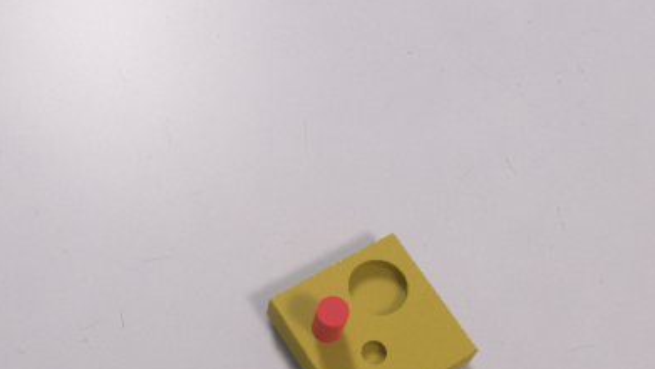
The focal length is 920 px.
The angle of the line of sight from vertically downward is 31°.
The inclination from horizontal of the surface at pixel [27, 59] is 0°.
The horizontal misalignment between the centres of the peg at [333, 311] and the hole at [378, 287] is 1 in.
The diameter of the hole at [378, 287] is 1 in.
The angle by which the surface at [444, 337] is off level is 0°.
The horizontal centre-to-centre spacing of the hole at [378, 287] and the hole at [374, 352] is 1 in.
